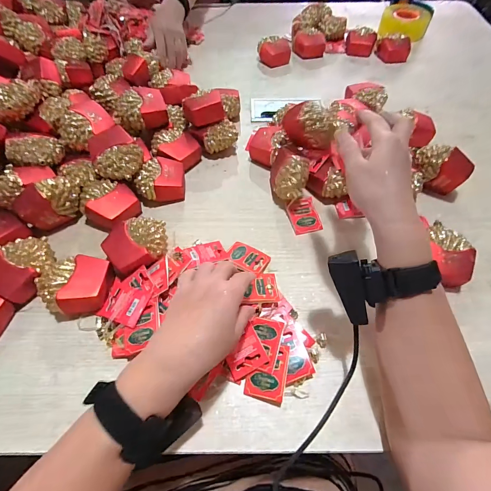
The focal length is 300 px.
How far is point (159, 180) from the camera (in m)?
0.461
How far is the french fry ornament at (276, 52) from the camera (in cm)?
72.8
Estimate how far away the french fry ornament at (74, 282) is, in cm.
38.1
